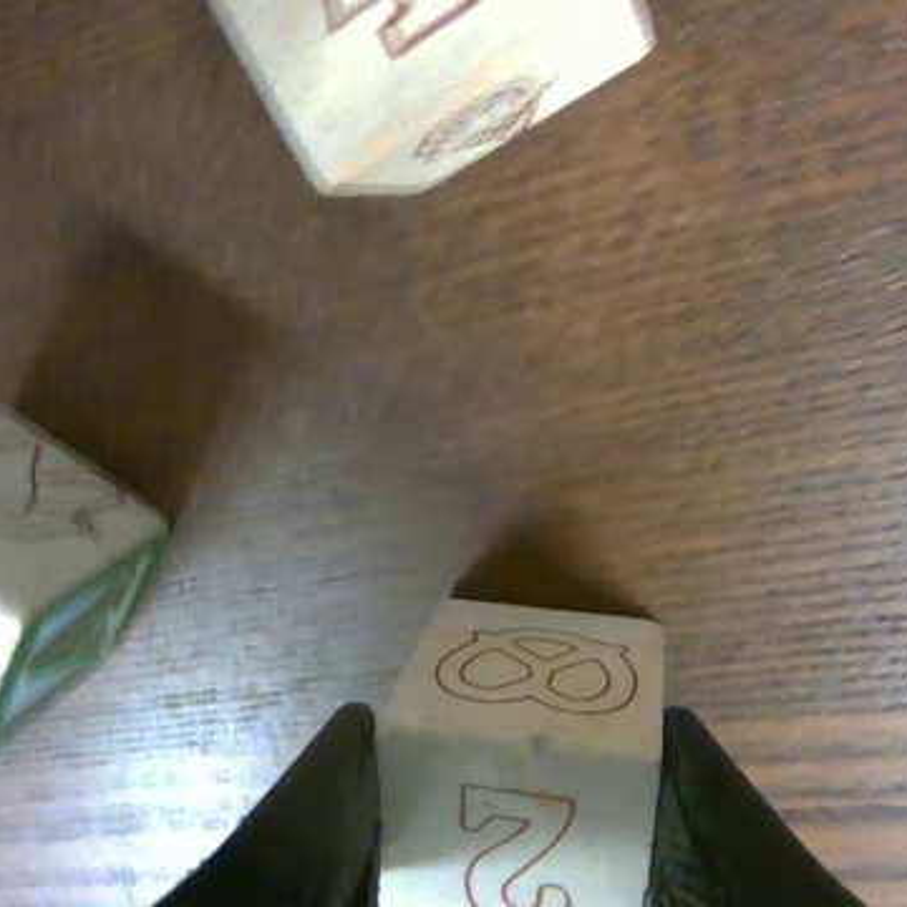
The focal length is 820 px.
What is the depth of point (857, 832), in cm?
11.3
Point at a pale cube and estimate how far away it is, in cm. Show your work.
Location: (522, 726)
Endpoints: (379, 753), (661, 753)
Span in pixels = 661 - 379 = 282 px
Real span ~ 2.8 cm
Depth = focal length * real span / span in pixels = 820 * 2.8 / 282 = 8.1 cm
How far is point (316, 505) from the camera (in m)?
0.115
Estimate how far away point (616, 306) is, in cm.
9.9
